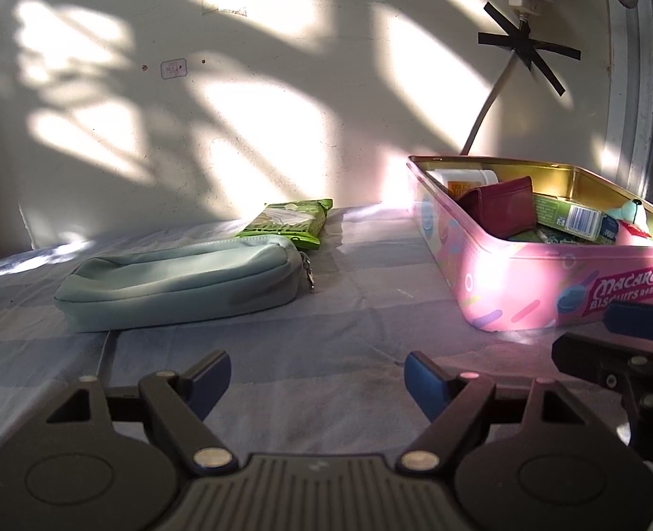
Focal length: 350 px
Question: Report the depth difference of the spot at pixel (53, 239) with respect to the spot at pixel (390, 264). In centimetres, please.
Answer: 10.4

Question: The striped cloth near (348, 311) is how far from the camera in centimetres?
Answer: 27.2

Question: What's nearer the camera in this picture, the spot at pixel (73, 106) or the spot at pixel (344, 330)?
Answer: spot at pixel (344, 330)

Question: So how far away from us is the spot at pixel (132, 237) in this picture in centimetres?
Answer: 43.8

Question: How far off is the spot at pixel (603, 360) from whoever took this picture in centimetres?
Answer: 10.2

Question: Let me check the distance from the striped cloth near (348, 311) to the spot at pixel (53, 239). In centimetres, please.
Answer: 48.7

